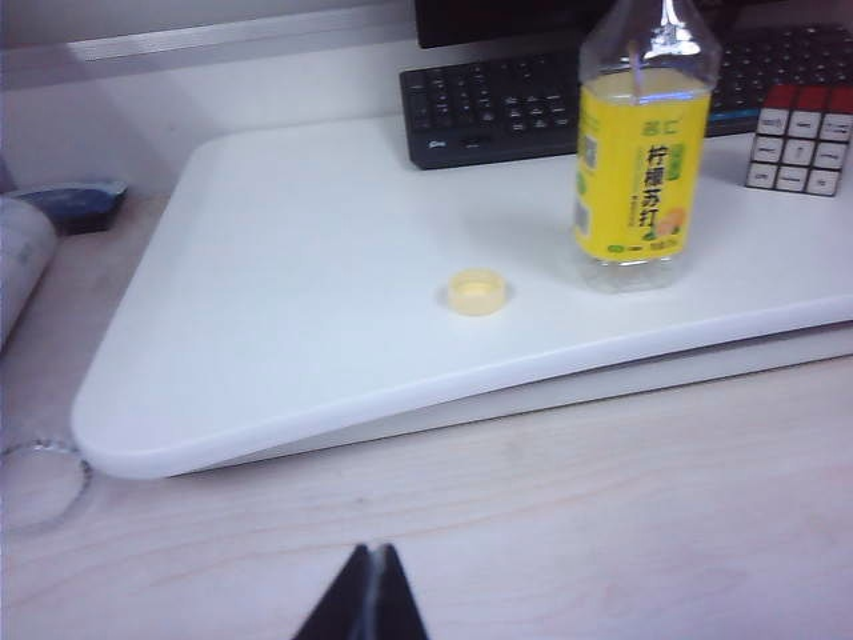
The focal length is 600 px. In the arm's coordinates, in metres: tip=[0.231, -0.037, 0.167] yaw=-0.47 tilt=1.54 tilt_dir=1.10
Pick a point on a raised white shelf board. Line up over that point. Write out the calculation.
Raised white shelf board: at (265, 334)
Where the gripper would land: below the image
Gap right in the image ≈ -0.095 m
Gap up in the image ≈ 0.223 m
Image right, in the arm's axes = (cos(yaw), sin(yaw)) = (cos(-0.47), sin(-0.47)) = (0.892, -0.453)
Image up, in the arm's axes = (-sin(yaw), cos(yaw)) = (0.453, 0.892)
Move = gap right × image right + gap up × image up = -0.095 × (0.892, -0.453) + 0.223 × (0.453, 0.892) = (0.016, 0.242) m
New position = tip + move = (0.231, -0.037) + (0.016, 0.242) = (0.247, 0.205) m
Length of the move = √(0.016² + 0.242²) = 0.243 m
Already lined up (within 0.02 m)? 0.243 ≥ 0.02, so no
